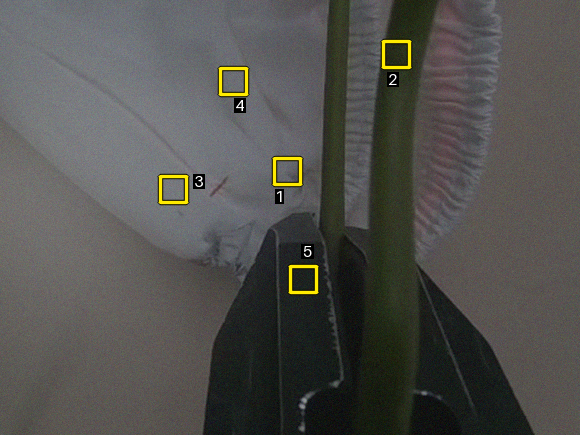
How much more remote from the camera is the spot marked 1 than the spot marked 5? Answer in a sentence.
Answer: The spot marked 1 sits deeper in the scene than the spot marked 5, by 10.5 cm.
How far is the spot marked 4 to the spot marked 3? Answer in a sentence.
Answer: The 3D distance between the spot marked 4 and the spot marked 3 comes to 4.4 cm.
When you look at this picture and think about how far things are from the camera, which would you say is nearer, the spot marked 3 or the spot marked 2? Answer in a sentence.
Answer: In the depth comparison of the spot marked 3 and the spot marked 2, the closer one is the spot marked 2.
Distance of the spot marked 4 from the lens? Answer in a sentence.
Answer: Judging by eye, the spot marked 4 is 19.2 cm from the camera.
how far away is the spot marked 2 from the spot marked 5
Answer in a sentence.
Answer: The vector from the spot marked 5 to the spot marked 2 has a length of 2.8 cm.
